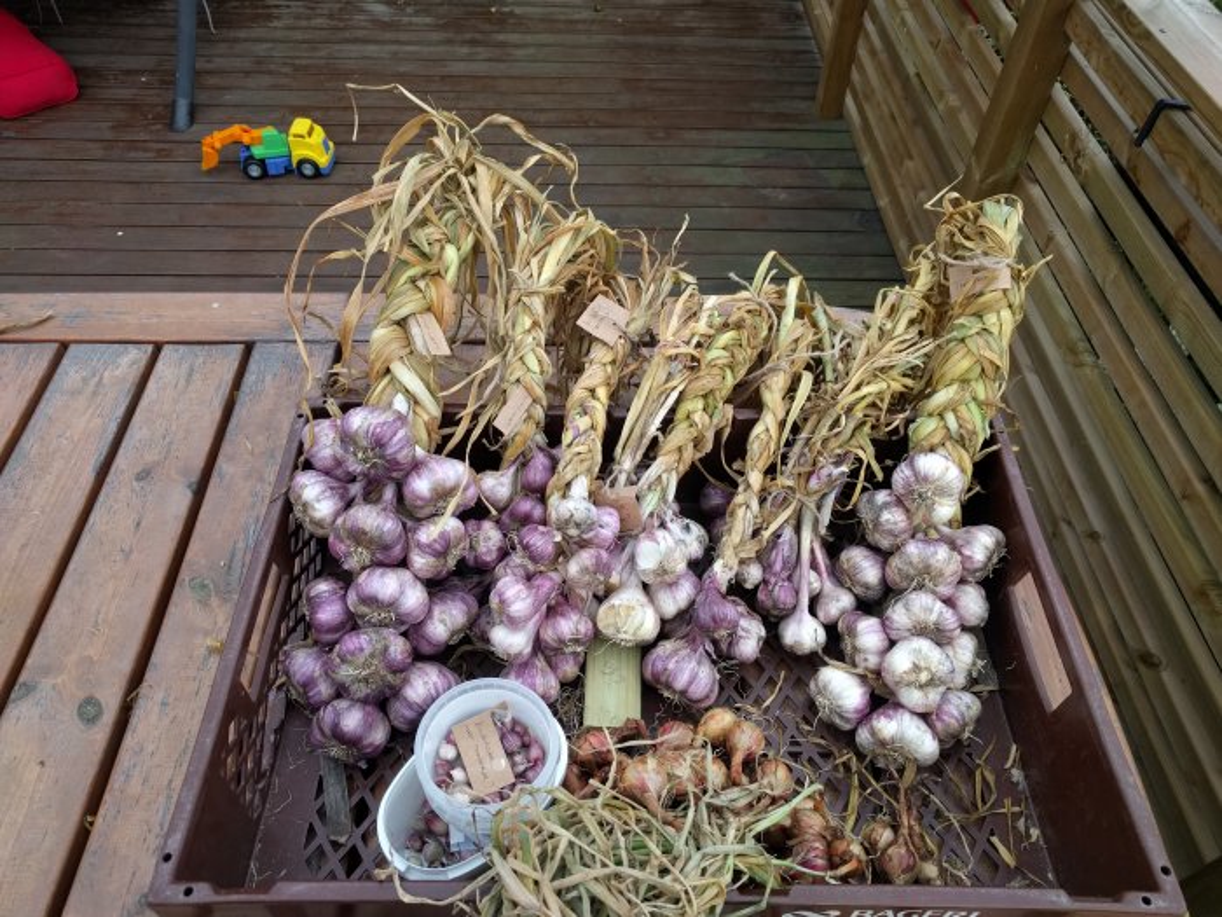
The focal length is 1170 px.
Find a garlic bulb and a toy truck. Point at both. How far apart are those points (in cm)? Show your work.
Garlic bulb: at (896, 737), depth ≈ 92.2 cm
Toy truck: at (274, 149), depth ≈ 195.6 cm
Difference across the image ≈ 107.5 cm
Depth difference = 195.6 - 92.2 = 103.4 cm
Total distance = sqrt(difference across the image^2 + depth difference^2) = sqrt(107.5^2 + 103.4^2) = 149.2 cm
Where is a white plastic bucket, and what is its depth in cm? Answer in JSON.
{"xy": [470, 708], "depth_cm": 87.3}
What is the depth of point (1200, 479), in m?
1.143
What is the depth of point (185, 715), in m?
0.968
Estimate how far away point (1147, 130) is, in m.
1.198
